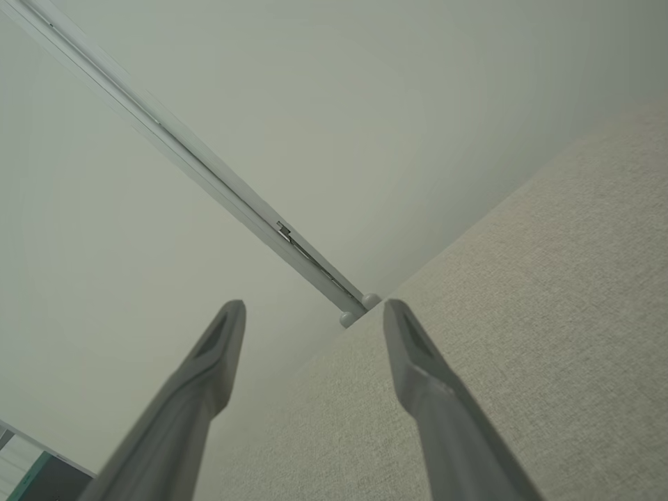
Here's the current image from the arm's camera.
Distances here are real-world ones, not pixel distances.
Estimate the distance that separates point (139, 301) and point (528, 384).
~80.9 cm

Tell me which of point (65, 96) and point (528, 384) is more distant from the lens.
point (65, 96)

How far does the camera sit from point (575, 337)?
~22.4 cm

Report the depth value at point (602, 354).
~20.5 cm

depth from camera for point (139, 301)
~77.7 cm

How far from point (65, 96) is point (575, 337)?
~84.7 cm

